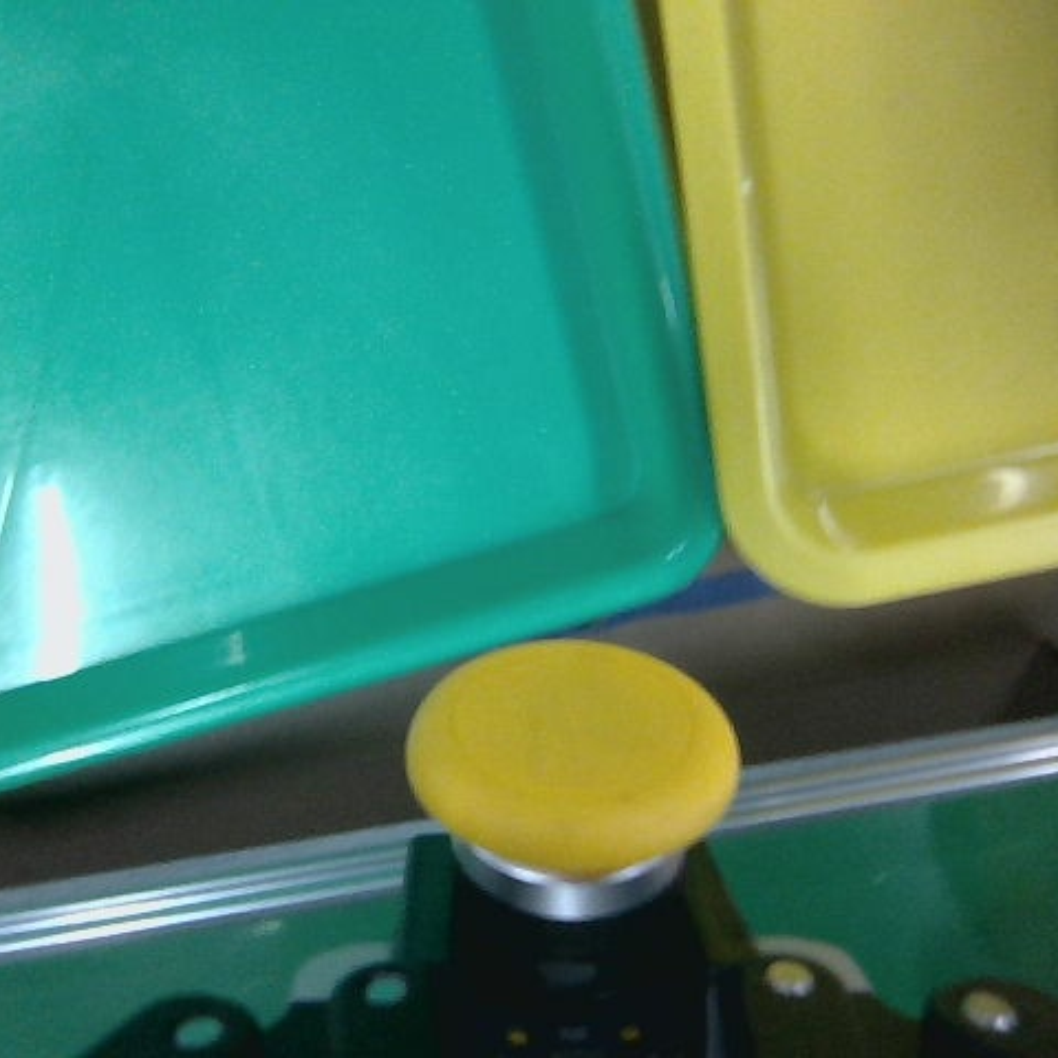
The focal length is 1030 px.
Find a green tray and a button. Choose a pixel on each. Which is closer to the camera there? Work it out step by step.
Green tray: pixel (234, 358), depth: about 27.7 cm
Button: pixel (576, 759), depth: about 12.9 cm
Compare the depths: 12.9 < 27.7
Closer: button
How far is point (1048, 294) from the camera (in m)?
0.283
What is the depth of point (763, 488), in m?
0.263
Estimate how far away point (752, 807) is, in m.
0.244
